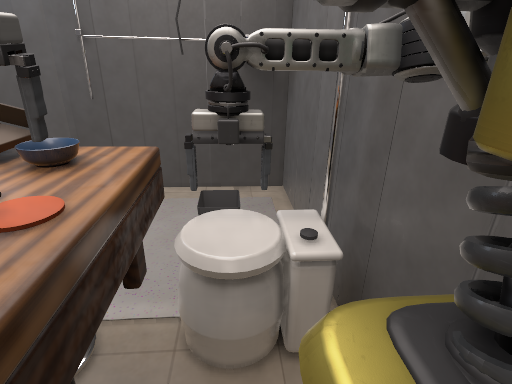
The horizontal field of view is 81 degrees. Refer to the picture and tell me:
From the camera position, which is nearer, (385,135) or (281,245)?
(385,135)

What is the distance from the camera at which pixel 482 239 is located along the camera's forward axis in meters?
0.216

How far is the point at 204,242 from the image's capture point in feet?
3.691

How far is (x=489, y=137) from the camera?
0.131m

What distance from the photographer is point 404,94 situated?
0.929 meters

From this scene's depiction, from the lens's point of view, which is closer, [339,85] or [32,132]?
[32,132]

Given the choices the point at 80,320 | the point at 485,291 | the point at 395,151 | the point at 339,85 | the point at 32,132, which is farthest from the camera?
the point at 339,85

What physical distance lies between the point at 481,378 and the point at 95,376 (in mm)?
1392

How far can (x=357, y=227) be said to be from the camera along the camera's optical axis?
1287 mm

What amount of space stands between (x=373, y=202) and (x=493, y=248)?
1.011 m

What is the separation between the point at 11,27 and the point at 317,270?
41.06 inches

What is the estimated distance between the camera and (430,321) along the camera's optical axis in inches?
9.31

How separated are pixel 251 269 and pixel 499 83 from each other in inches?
38.37

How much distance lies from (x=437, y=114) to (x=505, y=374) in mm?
757

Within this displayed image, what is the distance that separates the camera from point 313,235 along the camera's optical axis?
44.82 inches

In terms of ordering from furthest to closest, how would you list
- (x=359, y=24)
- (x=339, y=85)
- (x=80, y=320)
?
(x=359, y=24)
(x=339, y=85)
(x=80, y=320)

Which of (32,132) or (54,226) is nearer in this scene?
(32,132)

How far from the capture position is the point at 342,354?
215 mm

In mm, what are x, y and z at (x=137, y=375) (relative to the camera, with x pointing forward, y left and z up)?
(1180, 467, -723)

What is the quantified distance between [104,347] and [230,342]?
1.932ft

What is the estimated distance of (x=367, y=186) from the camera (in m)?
1.188

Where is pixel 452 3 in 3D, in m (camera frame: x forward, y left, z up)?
(0.166, -0.109, 0.105)

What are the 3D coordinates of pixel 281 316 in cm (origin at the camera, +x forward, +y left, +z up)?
(127.2, -10.8, -52.9)
